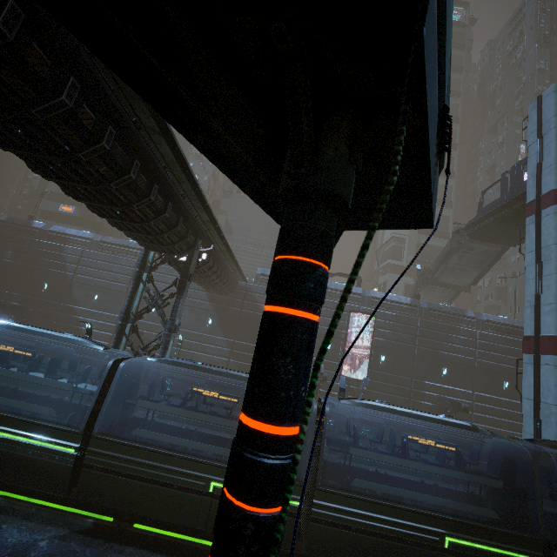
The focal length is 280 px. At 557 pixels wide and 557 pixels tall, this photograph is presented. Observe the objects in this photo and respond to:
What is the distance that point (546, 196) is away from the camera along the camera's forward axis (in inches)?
687

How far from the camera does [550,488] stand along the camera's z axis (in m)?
10.4

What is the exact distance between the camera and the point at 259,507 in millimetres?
1010

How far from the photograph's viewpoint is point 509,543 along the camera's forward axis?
9.57 m

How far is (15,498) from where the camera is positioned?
10570 mm

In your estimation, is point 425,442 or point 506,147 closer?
point 425,442

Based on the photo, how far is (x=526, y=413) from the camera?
52.0 feet

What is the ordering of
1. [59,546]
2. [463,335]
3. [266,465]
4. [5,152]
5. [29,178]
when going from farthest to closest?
[5,152]
[29,178]
[463,335]
[59,546]
[266,465]

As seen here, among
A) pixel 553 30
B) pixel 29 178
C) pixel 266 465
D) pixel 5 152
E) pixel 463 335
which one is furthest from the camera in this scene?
pixel 553 30

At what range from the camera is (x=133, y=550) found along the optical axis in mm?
9641

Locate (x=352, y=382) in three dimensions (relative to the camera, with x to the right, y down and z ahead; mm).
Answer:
(7260, 10147, 27172)

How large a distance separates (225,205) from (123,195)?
38666mm

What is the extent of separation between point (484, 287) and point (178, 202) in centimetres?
6169

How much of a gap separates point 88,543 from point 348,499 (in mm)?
9070

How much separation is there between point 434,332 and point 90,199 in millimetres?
30247

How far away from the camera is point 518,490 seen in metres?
10.7

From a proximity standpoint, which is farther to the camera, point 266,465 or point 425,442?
point 425,442

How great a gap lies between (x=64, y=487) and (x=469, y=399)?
31.4 meters

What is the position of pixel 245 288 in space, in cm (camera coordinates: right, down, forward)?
(-345, 106, 2945)

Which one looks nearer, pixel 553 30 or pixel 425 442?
pixel 425 442

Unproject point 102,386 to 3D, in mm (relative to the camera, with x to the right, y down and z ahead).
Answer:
(-6818, 4192, 10773)

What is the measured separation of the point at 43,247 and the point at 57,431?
1086 inches

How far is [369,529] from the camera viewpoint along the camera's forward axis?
31.6 feet
